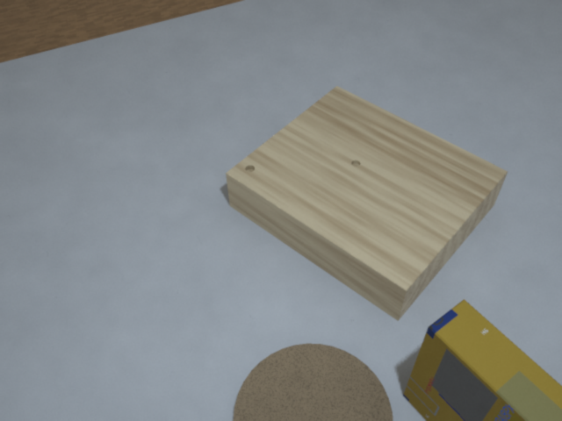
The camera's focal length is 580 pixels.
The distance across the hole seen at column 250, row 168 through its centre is 0.7 cm.
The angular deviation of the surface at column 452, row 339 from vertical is 89 deg.
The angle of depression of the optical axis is 50 deg.
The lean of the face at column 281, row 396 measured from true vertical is 90 deg.
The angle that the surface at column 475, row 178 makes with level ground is 0 deg.
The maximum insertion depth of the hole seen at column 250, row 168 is 0.4 cm.
